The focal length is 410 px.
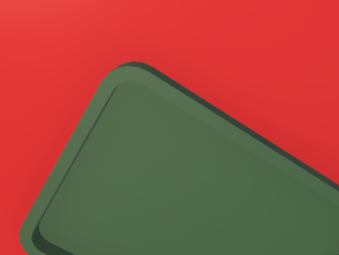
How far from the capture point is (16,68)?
163mm

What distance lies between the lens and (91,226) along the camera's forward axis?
6.98 inches

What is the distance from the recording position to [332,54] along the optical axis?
151mm

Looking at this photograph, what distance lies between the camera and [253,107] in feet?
0.522

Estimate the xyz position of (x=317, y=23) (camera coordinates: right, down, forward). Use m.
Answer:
(0.054, -0.038, 0.148)

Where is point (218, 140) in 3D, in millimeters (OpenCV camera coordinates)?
(20, 5, 161)

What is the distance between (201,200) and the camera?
16.9 centimetres

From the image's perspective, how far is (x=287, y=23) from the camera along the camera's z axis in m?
0.149

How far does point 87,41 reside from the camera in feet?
0.516

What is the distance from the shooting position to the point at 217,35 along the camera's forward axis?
0.152 m

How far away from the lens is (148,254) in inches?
7.06
